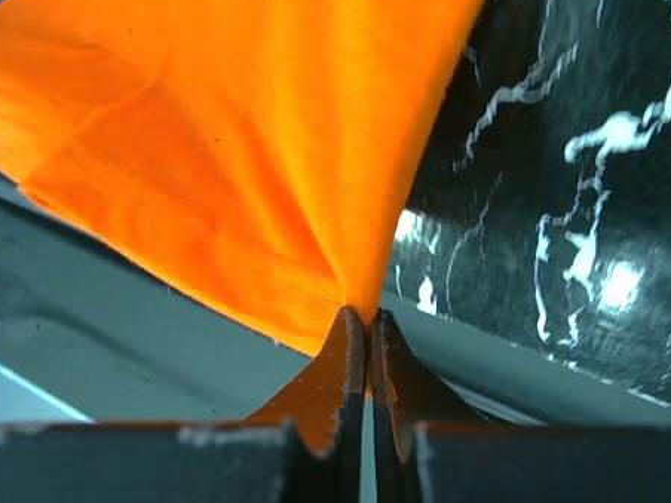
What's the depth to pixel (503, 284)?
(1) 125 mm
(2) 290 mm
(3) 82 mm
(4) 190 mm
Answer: (4)
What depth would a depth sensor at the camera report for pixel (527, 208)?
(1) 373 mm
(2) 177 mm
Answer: (2)
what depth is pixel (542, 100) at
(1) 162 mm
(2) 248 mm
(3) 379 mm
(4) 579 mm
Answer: (1)
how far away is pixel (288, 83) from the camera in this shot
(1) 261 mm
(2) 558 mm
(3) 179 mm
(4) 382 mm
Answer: (3)
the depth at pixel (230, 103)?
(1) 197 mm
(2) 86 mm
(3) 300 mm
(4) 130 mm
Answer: (1)
